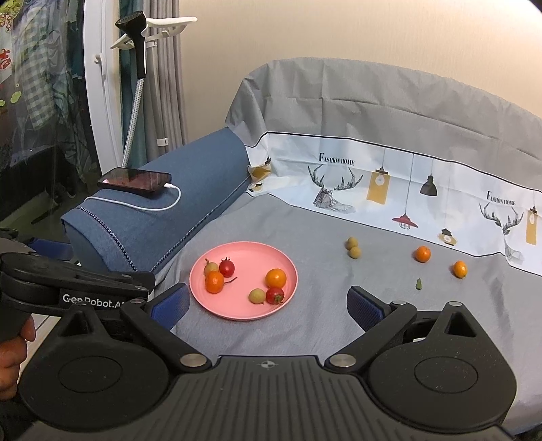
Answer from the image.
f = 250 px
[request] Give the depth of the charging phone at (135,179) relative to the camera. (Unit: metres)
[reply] 0.456
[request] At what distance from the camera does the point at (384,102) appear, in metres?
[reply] 0.655
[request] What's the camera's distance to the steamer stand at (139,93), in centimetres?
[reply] 72.1
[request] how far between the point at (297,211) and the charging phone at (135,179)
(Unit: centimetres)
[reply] 42.2
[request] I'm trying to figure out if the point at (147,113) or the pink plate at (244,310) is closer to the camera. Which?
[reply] pink plate at (244,310)
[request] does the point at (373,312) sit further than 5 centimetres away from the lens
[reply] Yes
